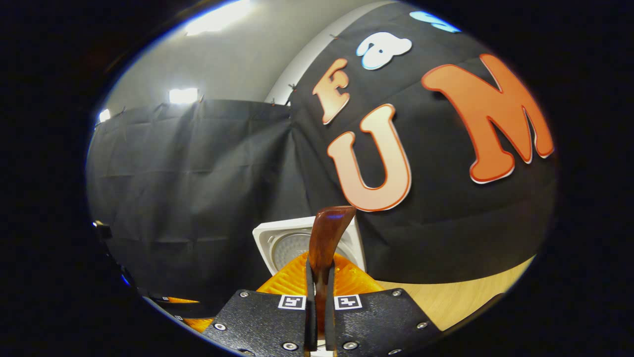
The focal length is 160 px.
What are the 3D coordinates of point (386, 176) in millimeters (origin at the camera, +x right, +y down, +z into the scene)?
(183, -18, 402)

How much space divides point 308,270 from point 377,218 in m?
0.375

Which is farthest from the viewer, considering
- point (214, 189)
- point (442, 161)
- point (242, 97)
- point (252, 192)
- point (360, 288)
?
point (242, 97)

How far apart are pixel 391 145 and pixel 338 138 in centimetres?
20.5

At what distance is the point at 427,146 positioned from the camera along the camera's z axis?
0.993 ft

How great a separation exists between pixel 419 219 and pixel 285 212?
0.676 metres

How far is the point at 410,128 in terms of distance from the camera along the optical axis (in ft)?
1.068

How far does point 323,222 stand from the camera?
0.102 meters

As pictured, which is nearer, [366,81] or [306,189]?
[366,81]

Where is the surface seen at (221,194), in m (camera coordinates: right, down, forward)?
(-0.490, 0.068, 0.686)

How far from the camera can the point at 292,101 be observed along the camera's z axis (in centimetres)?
88.5

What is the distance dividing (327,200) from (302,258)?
53.1cm

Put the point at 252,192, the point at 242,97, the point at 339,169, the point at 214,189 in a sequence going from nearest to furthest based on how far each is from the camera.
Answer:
the point at 339,169 < the point at 214,189 < the point at 252,192 < the point at 242,97

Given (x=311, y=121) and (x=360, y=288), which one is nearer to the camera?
(x=360, y=288)

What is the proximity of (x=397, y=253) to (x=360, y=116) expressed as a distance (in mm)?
470

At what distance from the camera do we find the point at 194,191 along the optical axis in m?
0.603

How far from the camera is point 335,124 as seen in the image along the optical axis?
0.550 meters

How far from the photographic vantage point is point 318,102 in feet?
2.102

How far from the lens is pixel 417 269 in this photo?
32.0 cm

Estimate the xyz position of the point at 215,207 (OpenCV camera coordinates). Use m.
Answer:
(-0.510, 0.137, 0.657)

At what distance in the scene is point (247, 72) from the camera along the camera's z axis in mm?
1359

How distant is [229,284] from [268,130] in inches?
40.95

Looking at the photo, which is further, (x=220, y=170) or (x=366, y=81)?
(x=220, y=170)
